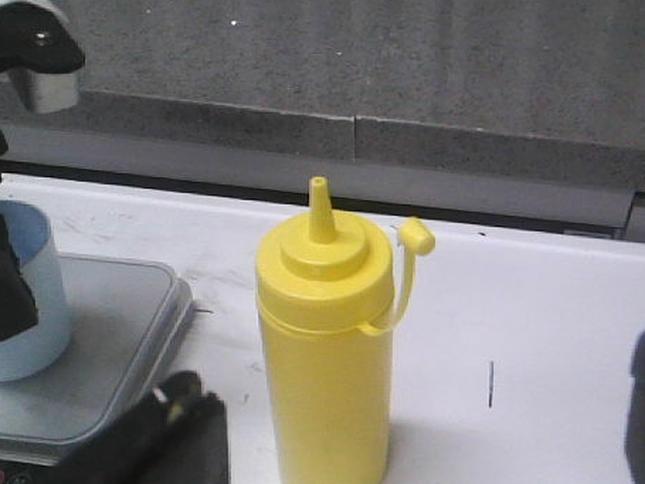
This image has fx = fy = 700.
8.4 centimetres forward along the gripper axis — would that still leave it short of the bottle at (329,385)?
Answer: yes
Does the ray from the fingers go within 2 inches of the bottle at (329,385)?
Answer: no
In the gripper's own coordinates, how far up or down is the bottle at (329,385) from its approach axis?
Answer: 10.7 centimetres down
